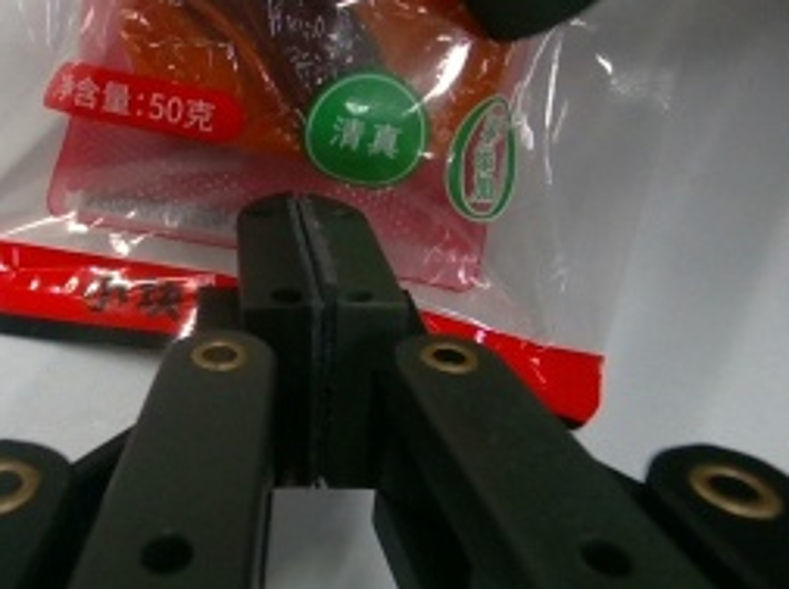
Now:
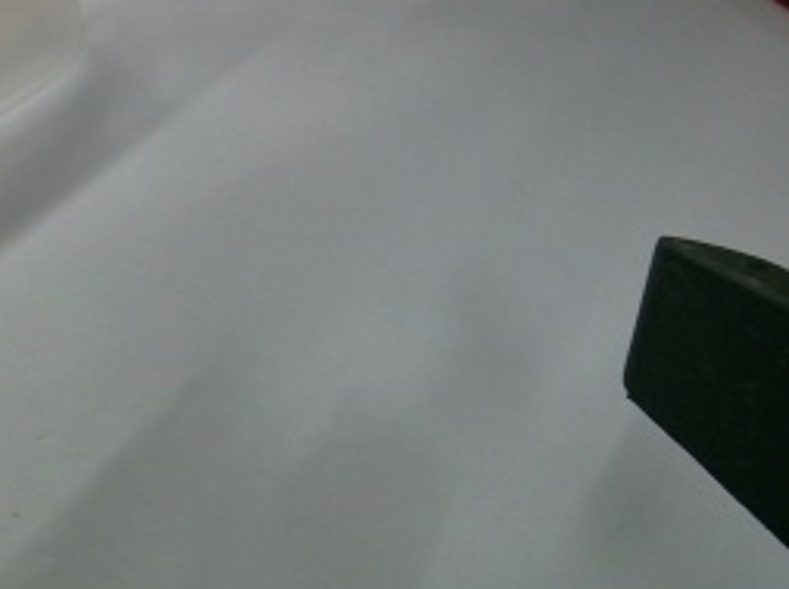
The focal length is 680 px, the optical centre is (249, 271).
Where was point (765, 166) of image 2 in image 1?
[652, 53]
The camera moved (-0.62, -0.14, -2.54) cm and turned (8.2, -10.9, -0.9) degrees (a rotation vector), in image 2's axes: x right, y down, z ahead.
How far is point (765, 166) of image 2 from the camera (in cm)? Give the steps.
In image 1: (652, 53)
Lens distortion: small
Corrected for the turn = (652, 53) rotated by (-8.2, 10.9, 0.9) degrees = (834, 141)
Parallax in x = 834 - 765 = 69 px
Pixels from centre = 834 - 249 = 585 px
Depth = (focal length * move right - pixels from centre * move ahead) / parallax = (680 * (-0.62) - 585 * (-2.54)) / 69 = (-421.6 - (-1485.9)) / 69 = 1064.3 / 69 = 15.4 cm
